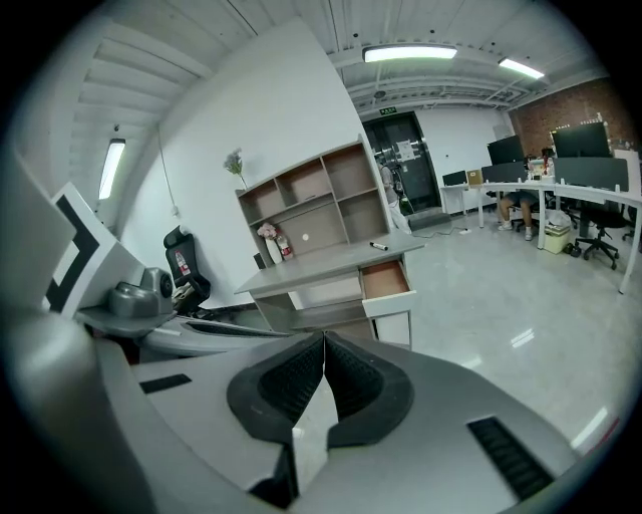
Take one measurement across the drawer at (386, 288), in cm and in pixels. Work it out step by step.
Physical size ≈ 19.8 cm
Edges: (363, 293), (408, 284)
Size in the image = √((408 - 363)² + (293 - 284)²) = 46 px
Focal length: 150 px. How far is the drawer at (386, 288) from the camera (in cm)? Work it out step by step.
Depth = focal length × physical size / size in the image = 150 × 19.8 / 46 = 64.6 cm
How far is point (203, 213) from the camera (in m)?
1.203
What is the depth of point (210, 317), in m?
1.378
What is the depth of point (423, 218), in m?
2.856
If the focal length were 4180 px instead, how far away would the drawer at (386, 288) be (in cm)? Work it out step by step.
Depth = focal length × physical size / size in the image = 4180 × 19.8 / 46 = 1799.2 cm
